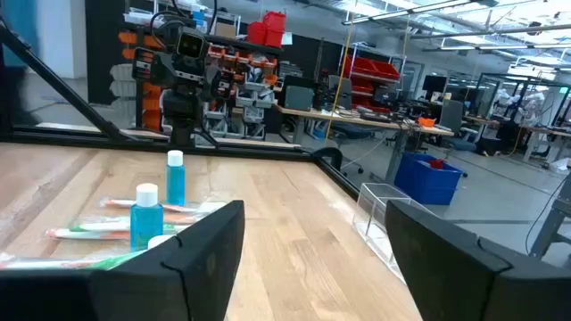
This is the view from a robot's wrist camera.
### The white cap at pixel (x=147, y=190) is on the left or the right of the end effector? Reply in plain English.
In the photo, the white cap at pixel (x=147, y=190) is found to the left of the gripper.

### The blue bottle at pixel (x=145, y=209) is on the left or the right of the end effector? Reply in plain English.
In the photo, the blue bottle at pixel (x=145, y=209) is found to the left of the gripper.

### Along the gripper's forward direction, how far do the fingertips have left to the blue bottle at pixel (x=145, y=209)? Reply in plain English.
Measured along the approach axis, the fingertips are short of the blue bottle at pixel (x=145, y=209) by 19.0 centimeters.

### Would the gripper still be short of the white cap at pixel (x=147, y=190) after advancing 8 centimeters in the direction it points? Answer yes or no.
Yes.

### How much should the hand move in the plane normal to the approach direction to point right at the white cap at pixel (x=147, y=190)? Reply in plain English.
In the gripper frame, pointing the fingers straight at the white cap at pixel (x=147, y=190) calls for a shift of 16.7 centimeters left and 8.7 centimeters down.

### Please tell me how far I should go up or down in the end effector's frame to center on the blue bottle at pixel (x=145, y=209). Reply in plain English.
The gripper's vertical error to the blue bottle at pixel (x=145, y=209), expressed in its own frame, is 11.0 centimeters down.

